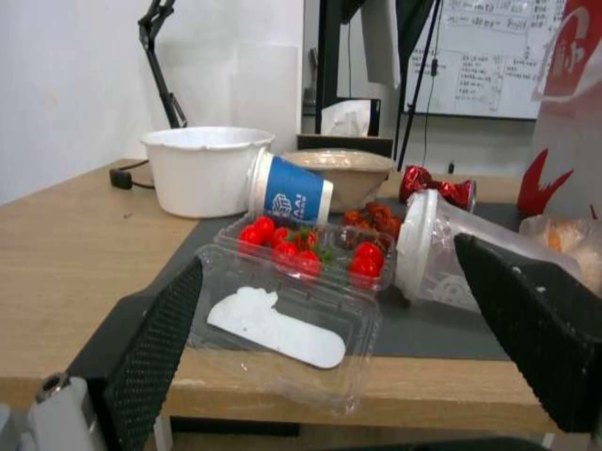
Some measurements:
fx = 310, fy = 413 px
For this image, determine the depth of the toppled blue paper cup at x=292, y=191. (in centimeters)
43 centimeters
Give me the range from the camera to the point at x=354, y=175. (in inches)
19 inches
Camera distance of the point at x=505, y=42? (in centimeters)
239 centimeters
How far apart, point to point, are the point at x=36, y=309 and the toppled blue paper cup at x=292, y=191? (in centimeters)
30 centimeters
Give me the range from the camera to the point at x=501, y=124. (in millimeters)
2846 millimeters
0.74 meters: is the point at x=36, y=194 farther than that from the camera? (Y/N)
N
